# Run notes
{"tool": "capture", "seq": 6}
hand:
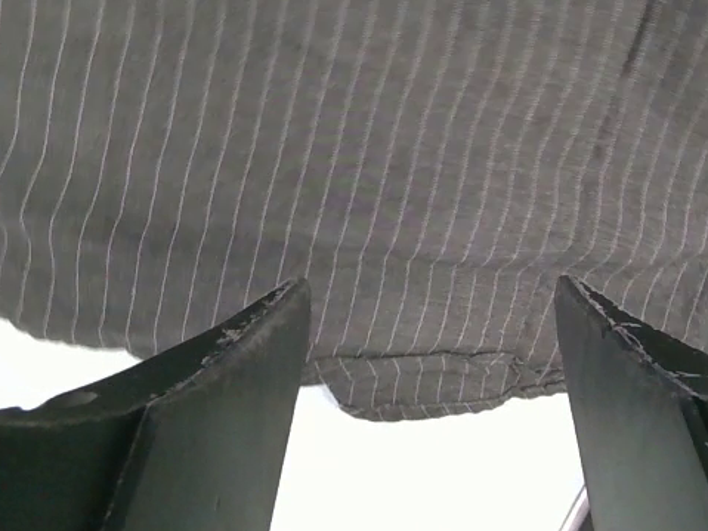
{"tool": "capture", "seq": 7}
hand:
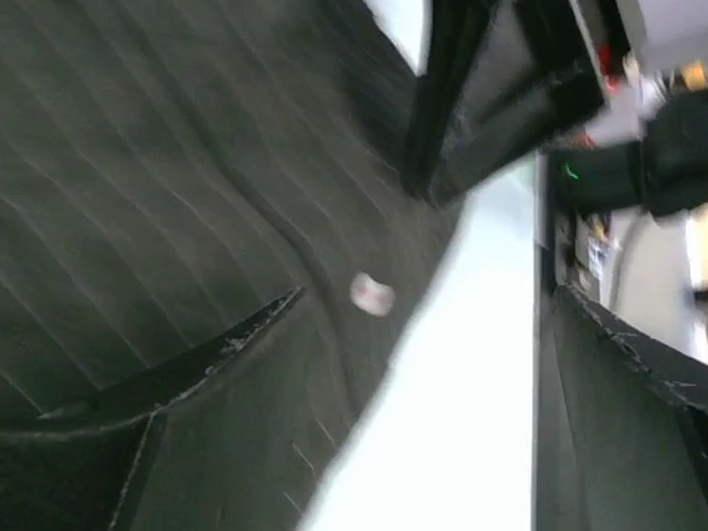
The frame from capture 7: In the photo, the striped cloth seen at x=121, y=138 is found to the left of the gripper.
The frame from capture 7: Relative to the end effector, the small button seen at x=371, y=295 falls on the left.
